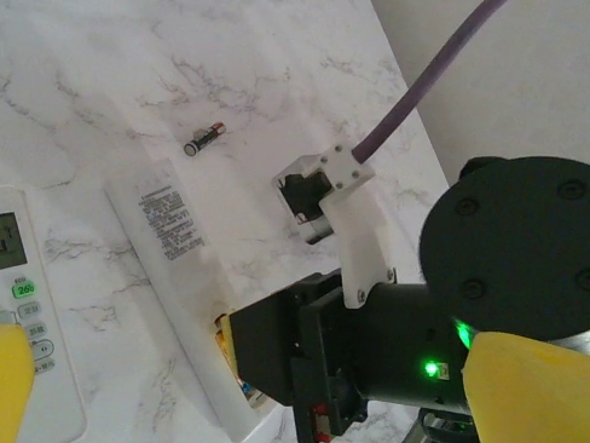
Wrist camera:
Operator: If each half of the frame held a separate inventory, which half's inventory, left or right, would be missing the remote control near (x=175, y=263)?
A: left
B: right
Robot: B
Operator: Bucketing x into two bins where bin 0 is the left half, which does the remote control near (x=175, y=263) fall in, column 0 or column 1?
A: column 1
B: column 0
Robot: B
